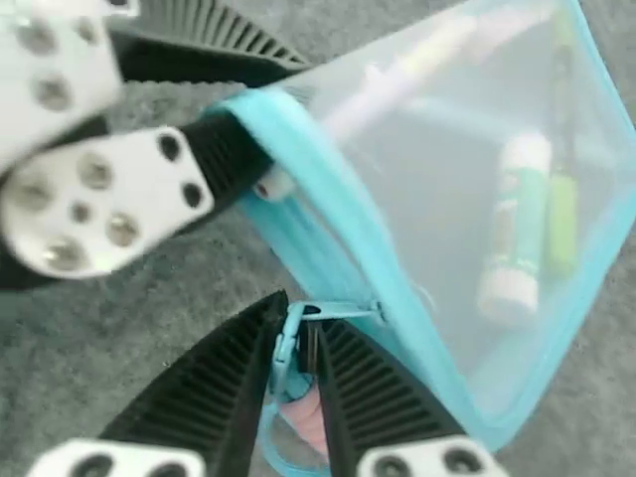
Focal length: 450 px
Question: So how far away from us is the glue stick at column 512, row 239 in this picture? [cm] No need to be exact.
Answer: 23 cm

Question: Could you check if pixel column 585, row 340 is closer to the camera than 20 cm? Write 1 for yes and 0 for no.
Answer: 0

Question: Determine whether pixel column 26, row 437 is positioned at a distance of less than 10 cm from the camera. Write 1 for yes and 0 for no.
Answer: 0

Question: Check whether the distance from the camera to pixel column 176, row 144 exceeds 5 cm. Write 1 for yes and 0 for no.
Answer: 1

